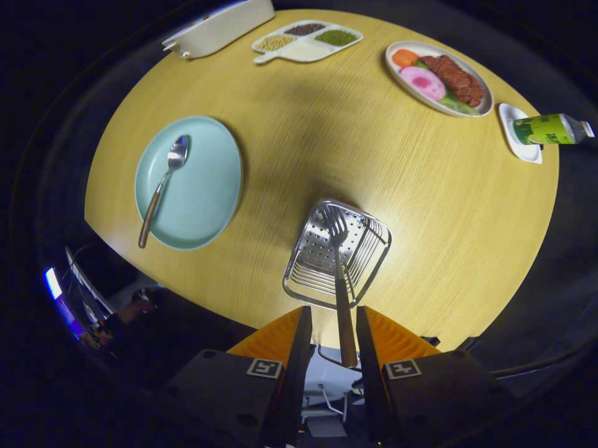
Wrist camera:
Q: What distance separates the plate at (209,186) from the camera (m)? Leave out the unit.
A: 0.265
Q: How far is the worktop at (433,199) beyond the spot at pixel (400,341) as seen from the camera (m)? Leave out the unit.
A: 0.154
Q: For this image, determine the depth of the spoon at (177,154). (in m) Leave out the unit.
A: 0.249
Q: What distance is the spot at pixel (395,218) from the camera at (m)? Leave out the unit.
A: 0.246
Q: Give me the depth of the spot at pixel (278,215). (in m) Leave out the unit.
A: 0.268
